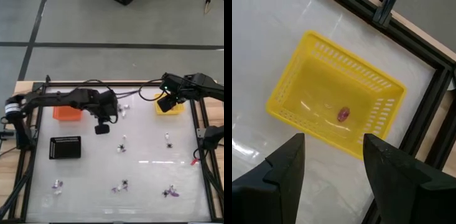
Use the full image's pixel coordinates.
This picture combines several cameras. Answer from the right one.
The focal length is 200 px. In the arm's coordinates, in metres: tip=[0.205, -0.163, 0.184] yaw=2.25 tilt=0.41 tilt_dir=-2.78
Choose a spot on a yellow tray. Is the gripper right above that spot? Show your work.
Yellow tray: at (333, 99)
Going straight down, the gripper lands at: (313, 129)
Gap right in the image ≈ 0.035 m
Gap up in the image ≈ 0.041 m
Image right, in the arm's axes = (cos(yaw), sin(yaw)) = (cos(2.25), sin(2.25)) = (-0.628, 0.778)
Image up, in the arm's axes = (-sin(yaw), cos(yaw)) = (-0.778, -0.628)
Move = gap right × image right + gap up × image up = 0.035 × (-0.628, 0.778) + 0.041 × (-0.778, -0.628) = (-0.054, 0.001) m
New position = tip + move = (0.205, -0.163) + (-0.054, 0.001) = (0.151, -0.162) m
Distance to move = √((-0.054)² + 0.001²) = 0.054 m
Lined up (within 0.02 m)? 0.054 ≥ 0.02, so no
